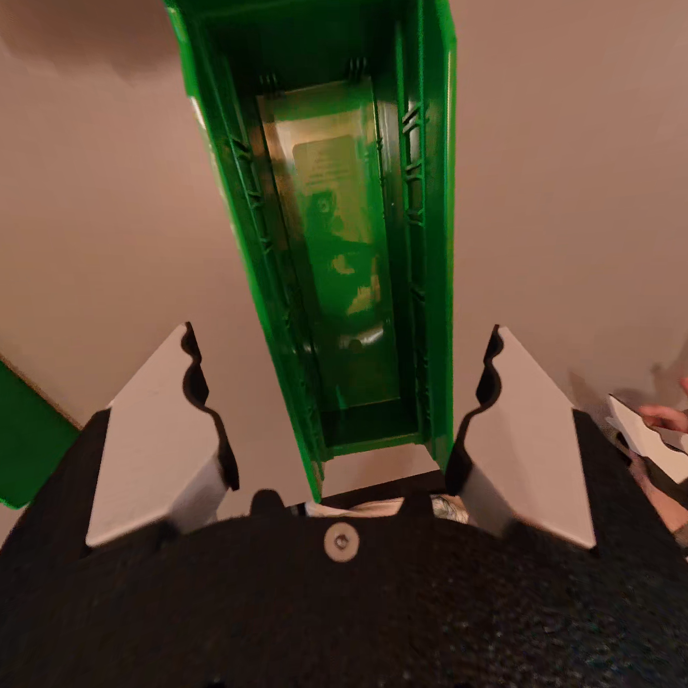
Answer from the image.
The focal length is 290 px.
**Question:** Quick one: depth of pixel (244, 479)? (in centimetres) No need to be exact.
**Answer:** 42 cm.

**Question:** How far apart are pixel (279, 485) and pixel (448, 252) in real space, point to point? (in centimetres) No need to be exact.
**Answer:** 41 cm.

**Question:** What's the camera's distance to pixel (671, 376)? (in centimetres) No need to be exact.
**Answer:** 39 cm.

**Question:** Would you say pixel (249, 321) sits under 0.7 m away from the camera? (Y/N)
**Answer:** Y.

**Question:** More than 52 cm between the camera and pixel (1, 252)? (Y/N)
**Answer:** N.

